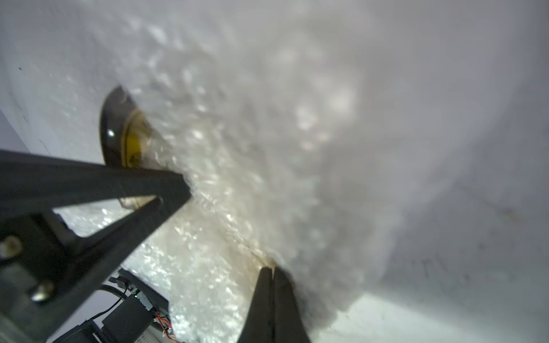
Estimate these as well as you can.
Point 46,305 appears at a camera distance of 8.1 centimetres.
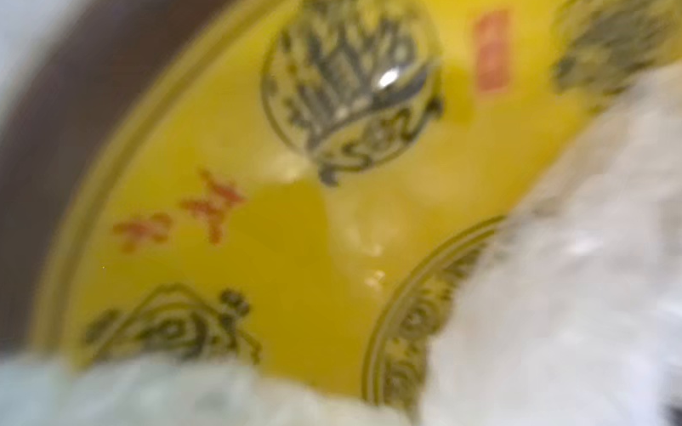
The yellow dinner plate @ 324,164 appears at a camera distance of 8.4 centimetres.
